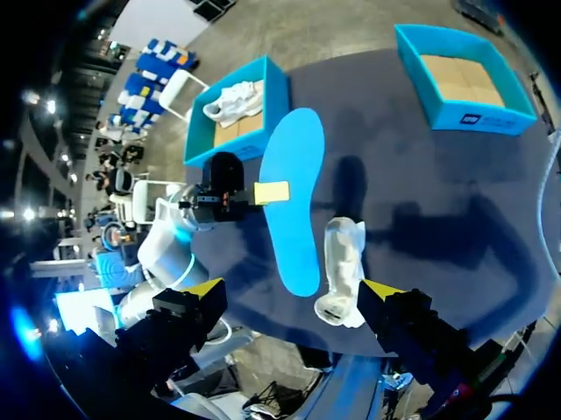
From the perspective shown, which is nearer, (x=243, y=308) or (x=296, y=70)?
(x=296, y=70)

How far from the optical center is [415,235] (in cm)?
37.5

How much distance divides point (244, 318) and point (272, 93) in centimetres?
78.3

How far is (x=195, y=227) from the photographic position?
0.305 metres

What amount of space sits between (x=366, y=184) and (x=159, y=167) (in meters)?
3.451

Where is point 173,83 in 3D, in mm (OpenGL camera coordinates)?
(-1127, 1253, -1137)

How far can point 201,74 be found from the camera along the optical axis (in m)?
2.095

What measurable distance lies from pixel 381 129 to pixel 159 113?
175.51 inches

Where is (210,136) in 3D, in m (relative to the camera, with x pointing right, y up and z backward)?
(-0.343, 0.329, -0.670)

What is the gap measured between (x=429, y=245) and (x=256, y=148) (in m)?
0.537

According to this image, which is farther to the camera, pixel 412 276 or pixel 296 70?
pixel 296 70

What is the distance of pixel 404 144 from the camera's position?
0.380 meters

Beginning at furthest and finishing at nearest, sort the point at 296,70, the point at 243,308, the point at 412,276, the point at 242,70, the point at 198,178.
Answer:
1. the point at 198,178
2. the point at 243,308
3. the point at 296,70
4. the point at 242,70
5. the point at 412,276

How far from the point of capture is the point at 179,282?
0.303 m

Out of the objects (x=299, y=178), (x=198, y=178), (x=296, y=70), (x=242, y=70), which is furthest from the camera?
(x=198, y=178)

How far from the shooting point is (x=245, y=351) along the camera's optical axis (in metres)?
1.687

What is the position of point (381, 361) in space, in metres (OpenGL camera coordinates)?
(0.473, -0.782, -0.661)

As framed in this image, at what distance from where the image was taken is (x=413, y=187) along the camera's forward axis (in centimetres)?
37.6

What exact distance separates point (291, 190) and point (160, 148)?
367.1 centimetres

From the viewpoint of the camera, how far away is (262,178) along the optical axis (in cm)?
23.8

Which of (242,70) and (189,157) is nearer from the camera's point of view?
(242,70)

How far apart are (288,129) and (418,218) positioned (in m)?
0.361

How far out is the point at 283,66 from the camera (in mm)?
1428
